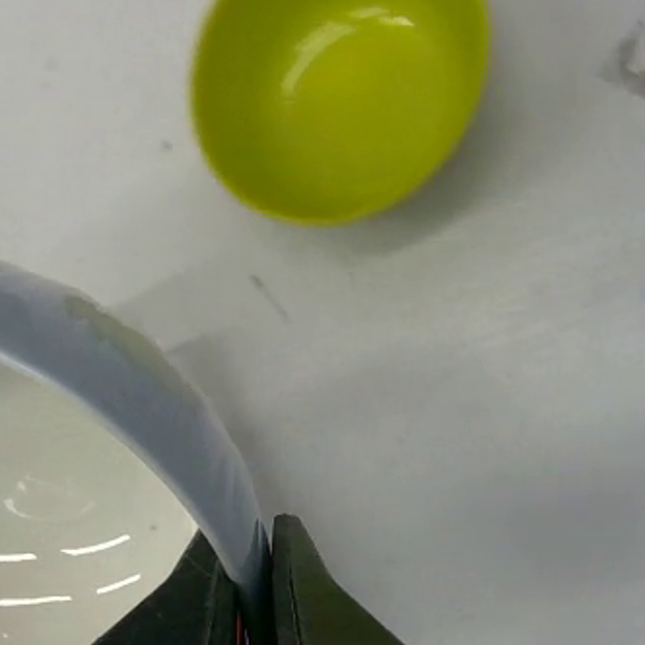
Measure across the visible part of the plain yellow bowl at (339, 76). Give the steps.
Actual size ~ 10.8 cm
Edge pixels: (193, 92), (480, 92)
Size in the image = 480 - 193 = 287 px
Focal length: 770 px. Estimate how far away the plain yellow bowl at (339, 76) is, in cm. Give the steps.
Depth = focal length * actual size / size in the image = 770 * 10.8 / 287 = 29.0 cm
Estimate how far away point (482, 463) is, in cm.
30.7
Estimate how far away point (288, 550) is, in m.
0.118
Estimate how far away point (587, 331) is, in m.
0.289
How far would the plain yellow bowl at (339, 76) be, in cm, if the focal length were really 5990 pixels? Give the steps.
Depth = focal length * actual size / size in the image = 5990 * 10.8 / 287 = 225.4 cm
